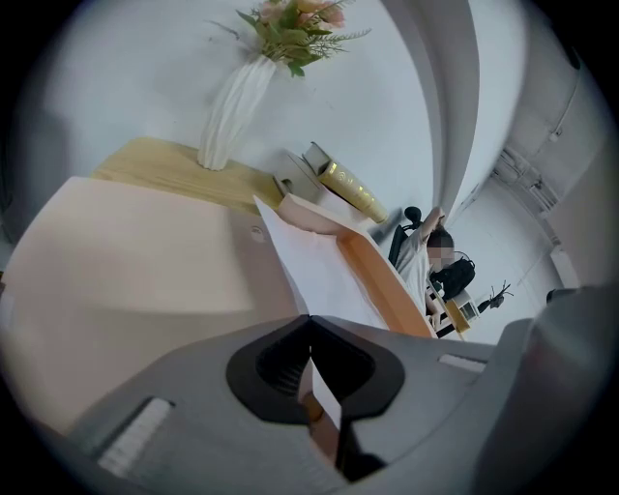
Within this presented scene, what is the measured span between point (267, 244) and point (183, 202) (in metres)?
0.127

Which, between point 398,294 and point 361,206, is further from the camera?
point 361,206

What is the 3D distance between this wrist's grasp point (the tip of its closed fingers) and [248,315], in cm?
7.0

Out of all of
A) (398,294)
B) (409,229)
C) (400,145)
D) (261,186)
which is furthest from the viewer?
(409,229)

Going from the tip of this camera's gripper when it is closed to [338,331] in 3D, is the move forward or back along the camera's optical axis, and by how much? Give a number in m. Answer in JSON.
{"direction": "back", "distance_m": 0.027}

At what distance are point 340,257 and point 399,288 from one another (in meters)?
0.130

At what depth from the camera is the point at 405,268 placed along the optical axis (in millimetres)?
837

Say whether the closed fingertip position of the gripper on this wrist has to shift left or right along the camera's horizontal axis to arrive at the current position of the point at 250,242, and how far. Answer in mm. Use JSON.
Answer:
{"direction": "left", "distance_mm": 87}

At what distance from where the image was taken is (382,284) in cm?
27.0

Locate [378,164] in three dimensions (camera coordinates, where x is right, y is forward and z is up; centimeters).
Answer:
(28.1, 52.4, 33.8)

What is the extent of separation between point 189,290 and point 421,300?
41.84 inches

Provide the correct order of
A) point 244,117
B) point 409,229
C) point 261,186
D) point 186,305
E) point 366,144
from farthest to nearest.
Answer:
point 409,229 → point 366,144 → point 261,186 → point 244,117 → point 186,305

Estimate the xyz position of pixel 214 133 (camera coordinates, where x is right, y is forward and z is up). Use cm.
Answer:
(-15.7, 17.6, 18.3)

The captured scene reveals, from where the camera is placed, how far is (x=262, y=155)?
32.3 cm

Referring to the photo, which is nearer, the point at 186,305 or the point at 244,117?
the point at 186,305

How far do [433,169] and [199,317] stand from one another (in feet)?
4.192

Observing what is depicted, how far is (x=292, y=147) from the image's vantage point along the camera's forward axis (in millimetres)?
341

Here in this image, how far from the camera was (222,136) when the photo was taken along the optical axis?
0.184m

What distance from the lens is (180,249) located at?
0.387 feet

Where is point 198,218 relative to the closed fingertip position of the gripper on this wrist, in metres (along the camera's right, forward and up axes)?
(-0.145, 0.042, 0.087)

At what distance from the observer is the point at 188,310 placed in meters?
0.095

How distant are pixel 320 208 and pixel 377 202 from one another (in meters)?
0.174

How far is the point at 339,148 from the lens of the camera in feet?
1.310

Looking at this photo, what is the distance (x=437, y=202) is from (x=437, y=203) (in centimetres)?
4.2

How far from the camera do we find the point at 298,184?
0.295m

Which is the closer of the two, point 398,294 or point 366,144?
point 398,294

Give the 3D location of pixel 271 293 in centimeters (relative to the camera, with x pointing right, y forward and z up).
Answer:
(-4.4, 15.4, -5.2)
